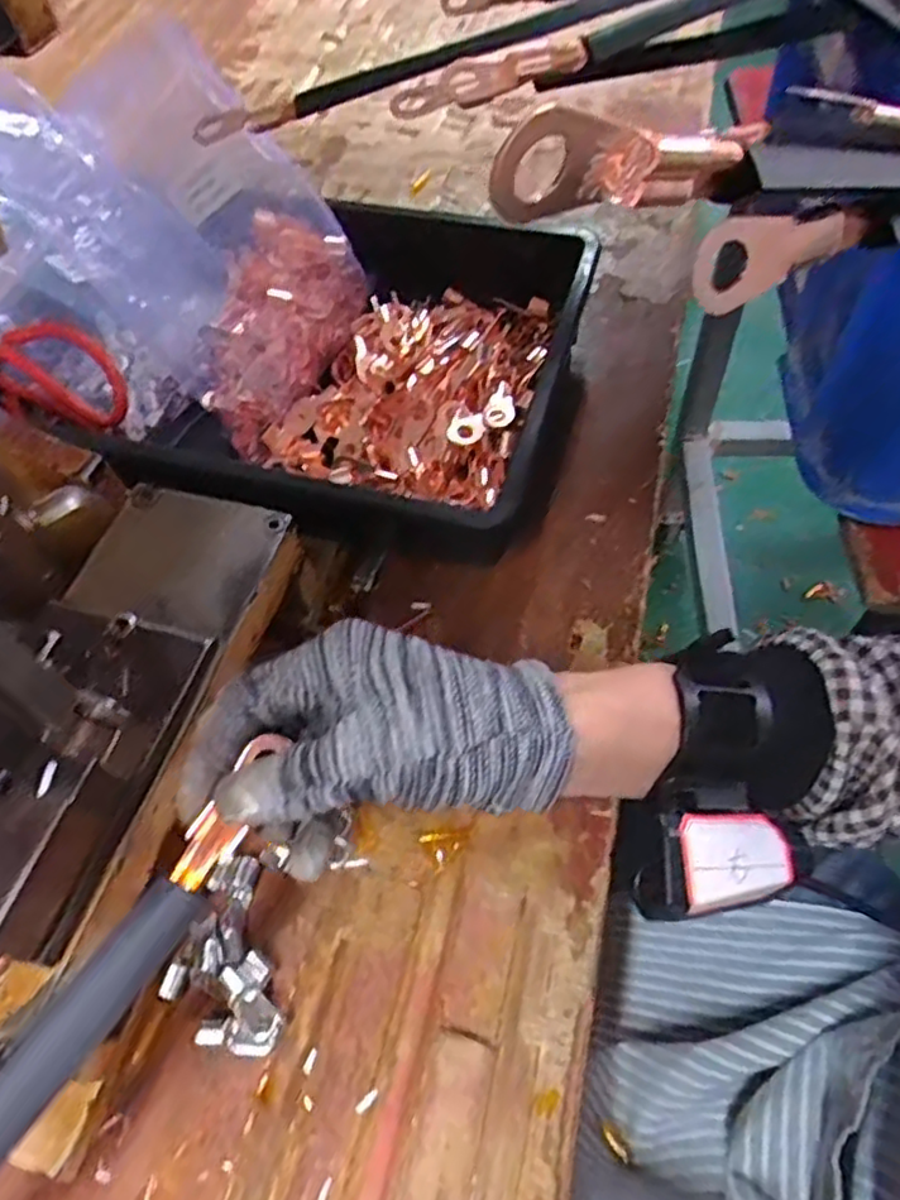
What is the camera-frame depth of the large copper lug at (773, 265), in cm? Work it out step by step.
Edges: (696, 301), (859, 216)
Physical size across the view ≈ 3.9 cm
Size in pixels = sqrt((859 - 696)^2 + (301 - 216)^2) = 184 px
Focal length ≈ 770 px
Distance = focal length * physical size / size in pixels = 770 * 3.9 / 184 = 16.3 cm
